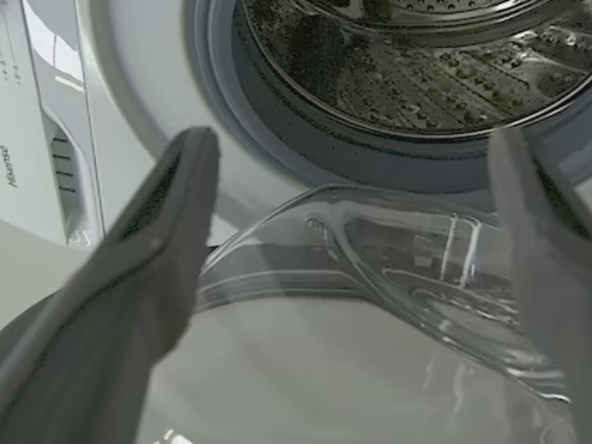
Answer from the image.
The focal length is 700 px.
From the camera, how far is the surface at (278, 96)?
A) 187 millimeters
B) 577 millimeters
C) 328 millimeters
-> B) 577 millimeters
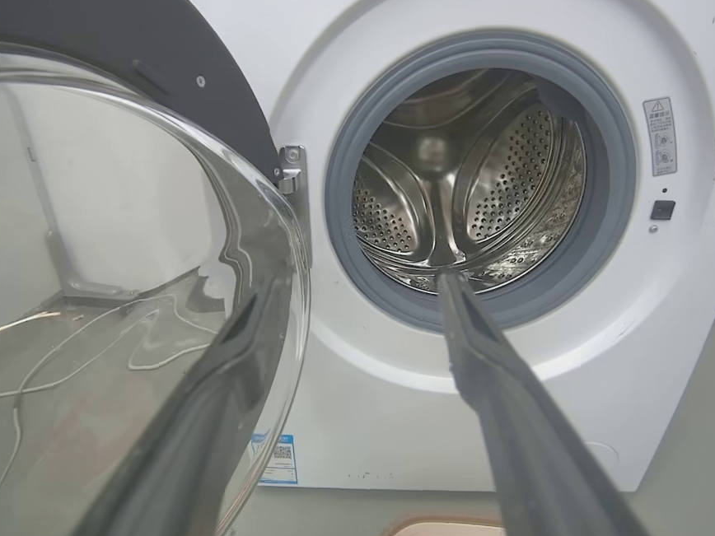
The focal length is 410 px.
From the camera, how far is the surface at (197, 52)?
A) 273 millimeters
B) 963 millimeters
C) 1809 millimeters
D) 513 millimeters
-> A) 273 millimeters
